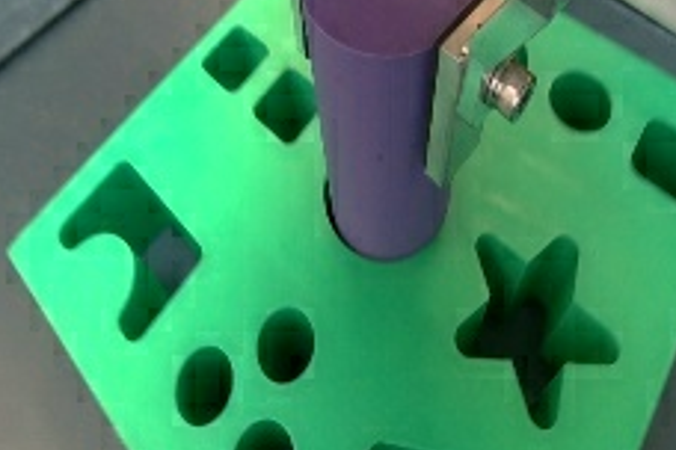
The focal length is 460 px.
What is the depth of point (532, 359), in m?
0.206
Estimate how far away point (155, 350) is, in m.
0.174
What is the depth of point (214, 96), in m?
0.221
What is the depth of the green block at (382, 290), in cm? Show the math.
Actual span ≈ 24.3 cm
Edge pixels: (79, 174), (660, 396)
Apparent span = √((660 - 79)² + (396 - 174)²) = 622 px
Depth = focal length · actual span / apparent span = 460 · 24.3 / 622 = 18.0 cm
